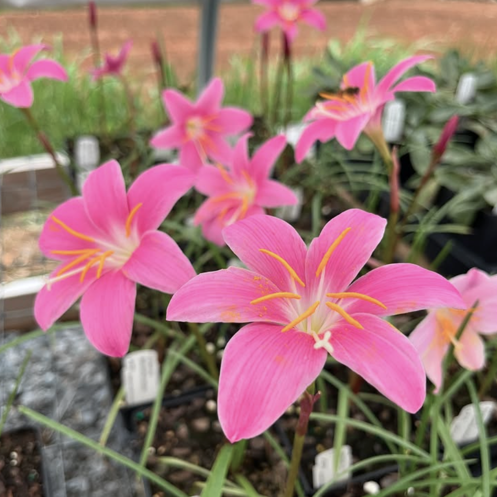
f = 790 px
Question: Depth reading at the star-shaped pink flower at (x=201, y=126)? Answer in a sentence.
Answer: I'd say 402 millimeters.

Question: Distance of the pink flower petal at (x=227, y=298) from the lens? Tell me briefly.
Answer: Looks like 228 millimeters.

Question: What's the 3D distance pixel (x=53, y=188) to the pink lily flower at (x=308, y=315)? Tell me briefly.
Answer: 358 millimeters

Question: How far is pixel (x=53, y=188) from where the picture was taken? Answer in a sentence.
Answer: Pixel (x=53, y=188) sits about 541 millimeters away.

Question: is the pink lily flower at (x=308, y=315) further away than 350 millimeters from cam
Answer yes or no.
Answer: no

Question: I'd like the distance from the camera to pixel (x=110, y=284). Answer in a sentence.
Answer: It's 264 millimeters away.

